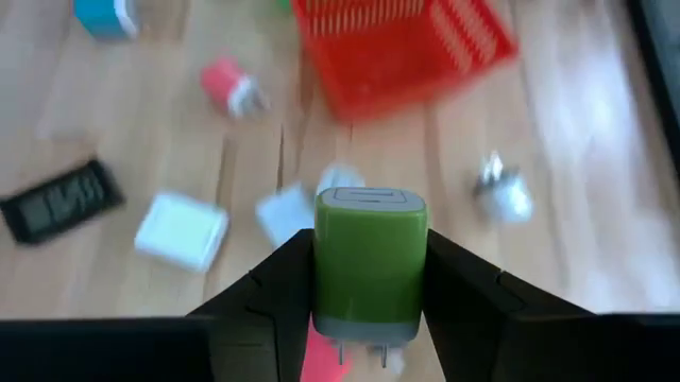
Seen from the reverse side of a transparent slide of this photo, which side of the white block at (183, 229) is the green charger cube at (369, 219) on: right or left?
left
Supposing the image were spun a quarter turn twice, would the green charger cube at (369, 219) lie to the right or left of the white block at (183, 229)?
left
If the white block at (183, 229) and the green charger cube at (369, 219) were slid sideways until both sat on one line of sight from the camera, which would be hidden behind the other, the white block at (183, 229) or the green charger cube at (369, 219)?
the white block
